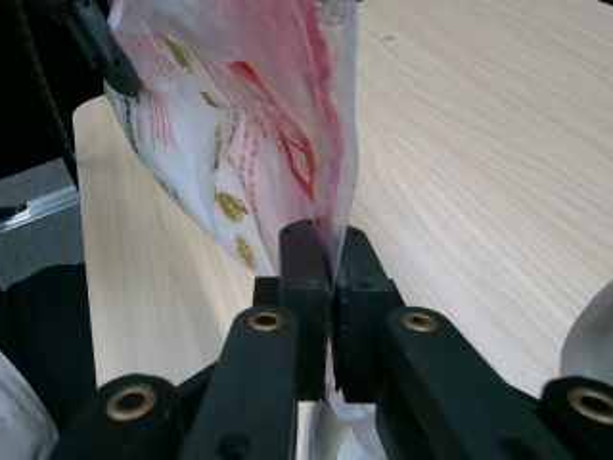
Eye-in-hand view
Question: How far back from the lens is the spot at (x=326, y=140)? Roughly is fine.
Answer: Approximately 9 cm

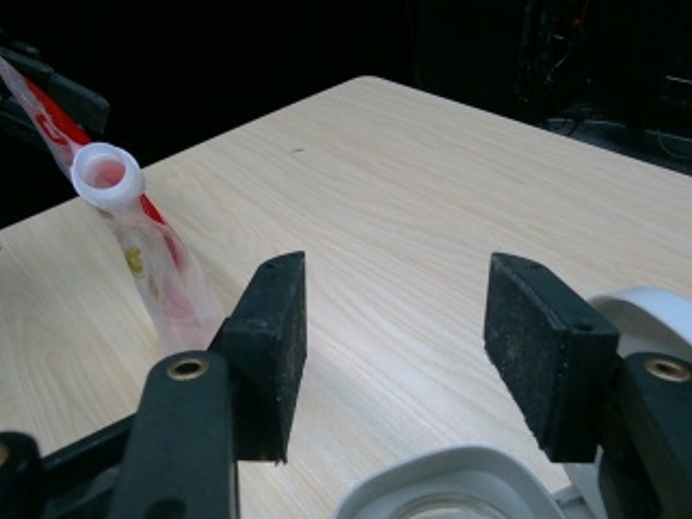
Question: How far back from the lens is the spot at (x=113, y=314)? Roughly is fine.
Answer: Approximately 37 cm

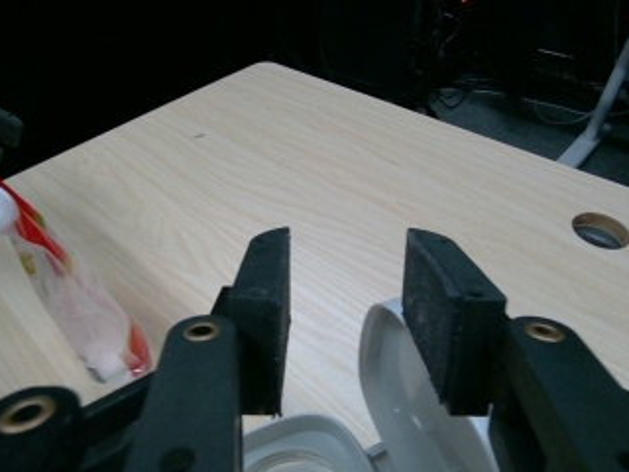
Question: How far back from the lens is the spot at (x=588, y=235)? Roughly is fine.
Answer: Approximately 41 cm

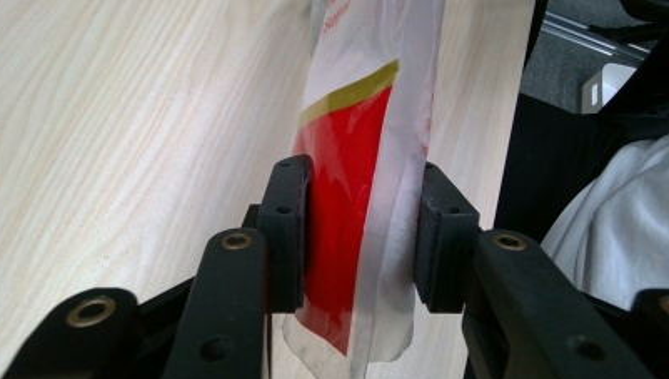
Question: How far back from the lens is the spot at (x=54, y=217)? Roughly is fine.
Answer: Approximately 24 cm

